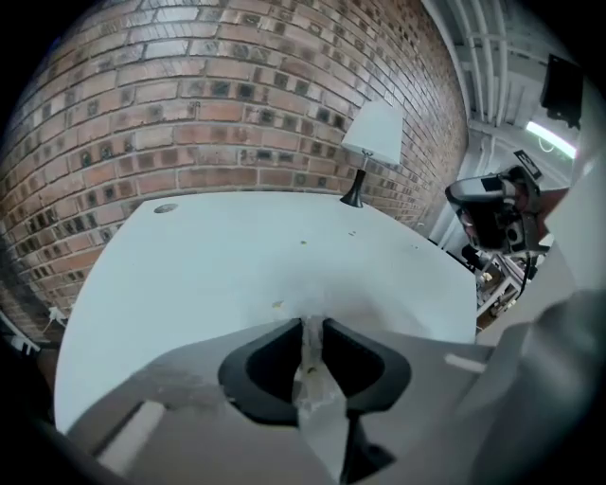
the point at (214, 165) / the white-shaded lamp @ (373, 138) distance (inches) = 19
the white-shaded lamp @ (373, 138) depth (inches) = 14
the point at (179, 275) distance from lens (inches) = 5
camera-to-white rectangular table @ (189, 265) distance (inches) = 6
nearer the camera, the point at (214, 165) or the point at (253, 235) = point at (253, 235)
